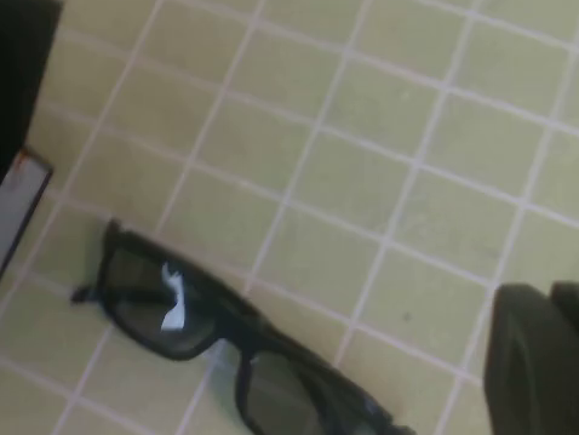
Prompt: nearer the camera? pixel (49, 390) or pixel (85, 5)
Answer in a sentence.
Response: Of pixel (49, 390) and pixel (85, 5), the shallower in depth is pixel (49, 390).

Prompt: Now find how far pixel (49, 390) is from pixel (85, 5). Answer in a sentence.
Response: The Euclidean distance from pixel (85, 5) to pixel (49, 390) measures 7.7 inches.

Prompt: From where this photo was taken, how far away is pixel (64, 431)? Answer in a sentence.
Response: In this image, the depth of pixel (64, 431) is roughly 12.6 inches.

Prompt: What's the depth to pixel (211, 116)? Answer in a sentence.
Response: The depth of pixel (211, 116) is 14.0 inches.

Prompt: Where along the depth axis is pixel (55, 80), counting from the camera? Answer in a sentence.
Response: Pixel (55, 80) sits 14.3 inches from the camera.

